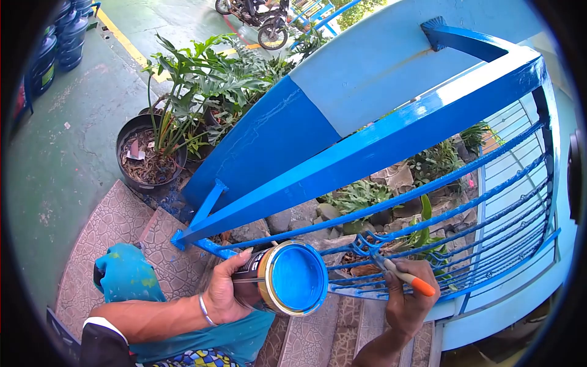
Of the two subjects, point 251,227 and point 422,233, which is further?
point 251,227

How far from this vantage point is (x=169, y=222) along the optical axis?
67.6 cm

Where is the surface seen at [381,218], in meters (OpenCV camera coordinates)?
(0.780, 0.369, 1.565)

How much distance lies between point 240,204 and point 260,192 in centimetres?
6.3

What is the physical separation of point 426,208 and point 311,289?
2.356ft

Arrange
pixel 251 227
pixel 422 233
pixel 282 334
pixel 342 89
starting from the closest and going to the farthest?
1. pixel 342 89
2. pixel 282 334
3. pixel 422 233
4. pixel 251 227

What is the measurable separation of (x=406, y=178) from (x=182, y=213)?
1.72 m

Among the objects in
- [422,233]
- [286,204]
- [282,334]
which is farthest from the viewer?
[422,233]

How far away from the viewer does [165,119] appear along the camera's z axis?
626 mm

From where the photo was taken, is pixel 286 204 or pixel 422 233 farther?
pixel 422 233

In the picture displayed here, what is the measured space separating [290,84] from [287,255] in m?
0.38

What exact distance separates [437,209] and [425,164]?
17.35 inches

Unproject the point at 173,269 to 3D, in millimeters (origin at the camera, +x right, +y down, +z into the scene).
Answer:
(-516, 388, 600)

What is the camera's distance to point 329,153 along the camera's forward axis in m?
0.22

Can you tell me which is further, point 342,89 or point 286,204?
point 342,89

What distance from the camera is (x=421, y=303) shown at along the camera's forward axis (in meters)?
0.16

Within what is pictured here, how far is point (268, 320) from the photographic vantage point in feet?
1.63

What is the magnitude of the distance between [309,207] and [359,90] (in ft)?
3.73

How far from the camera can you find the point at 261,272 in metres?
0.21

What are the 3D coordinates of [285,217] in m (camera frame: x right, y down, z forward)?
(-0.060, 0.238, 1.112)

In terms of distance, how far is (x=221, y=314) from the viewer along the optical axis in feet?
0.72

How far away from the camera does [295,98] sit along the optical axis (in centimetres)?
44.3

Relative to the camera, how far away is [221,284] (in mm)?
234
